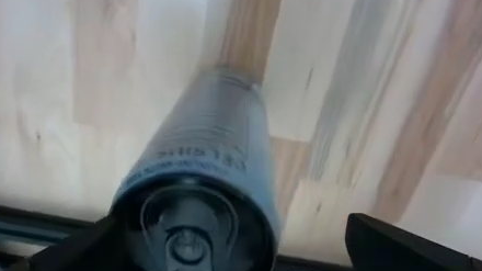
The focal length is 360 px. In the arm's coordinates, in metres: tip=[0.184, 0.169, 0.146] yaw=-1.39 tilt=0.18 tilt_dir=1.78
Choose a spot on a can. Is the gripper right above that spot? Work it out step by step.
Can: pixel (199, 191)
Where the gripper would land: (235, 230)
Error right in the picture: about -0.009 m
Error up in the picture: about 0.016 m
Picture right, in the arm's axes = (cos(yaw), sin(yaw)) = (cos(-1.39), sin(-1.39)) = (0.180, -0.984)
Picture up, in the arm's axes = (-sin(yaw), cos(yaw)) = (0.984, 0.180)
Move = error right * picture right + error up * picture up = -0.009 * (0.180, -0.984) + 0.016 * (0.984, 0.180) = (0.014, 0.012) m
Goal = tip + move = (0.184, 0.169) + (0.014, 0.012) = (0.198, 0.181) m
Length of the move = sqrt(0.014^2 + 0.012^2) = 0.018 m
Lined up (within 0.02 m)? 0.018 < 0.02, so yes
